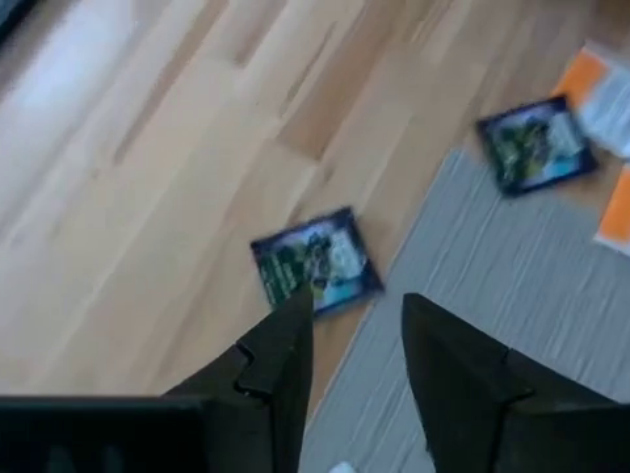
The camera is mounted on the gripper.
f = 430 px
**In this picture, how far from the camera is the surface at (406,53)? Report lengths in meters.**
About 0.329 meters from the camera.

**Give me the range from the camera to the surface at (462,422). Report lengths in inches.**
Maybe 2.8 inches.

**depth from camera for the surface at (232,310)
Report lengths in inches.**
The depth is 11.4 inches.

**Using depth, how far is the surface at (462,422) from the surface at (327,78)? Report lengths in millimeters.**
They're about 300 millimeters apart.

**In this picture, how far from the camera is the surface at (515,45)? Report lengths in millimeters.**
Looks like 325 millimeters.

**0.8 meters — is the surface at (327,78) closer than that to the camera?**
yes

